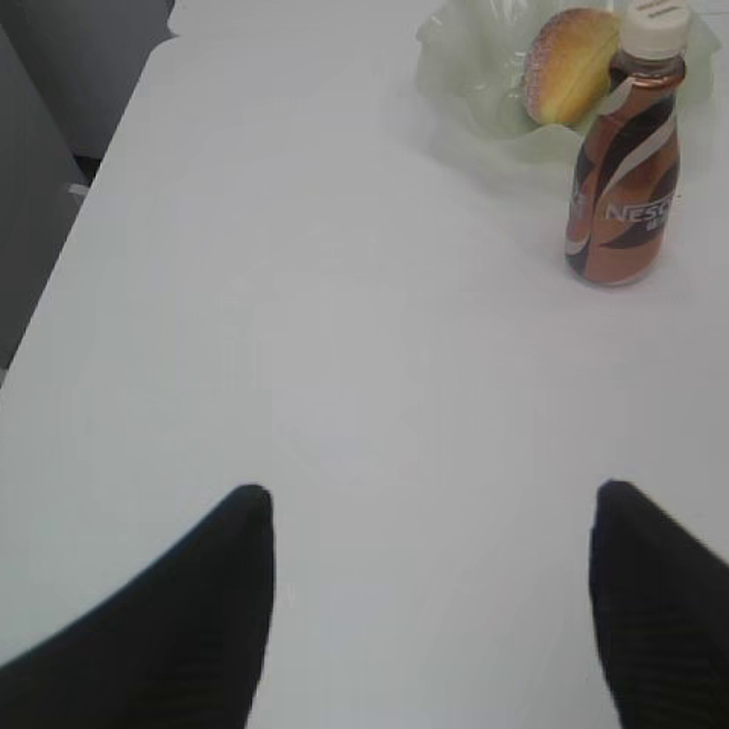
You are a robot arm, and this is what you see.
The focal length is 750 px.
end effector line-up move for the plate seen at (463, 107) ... 26 millimetres right, 37 millimetres up
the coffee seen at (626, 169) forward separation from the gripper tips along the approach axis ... 306 millimetres
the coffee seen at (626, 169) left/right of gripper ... right
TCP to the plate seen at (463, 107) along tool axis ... 447 millimetres
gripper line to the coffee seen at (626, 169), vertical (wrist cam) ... 14 millimetres up
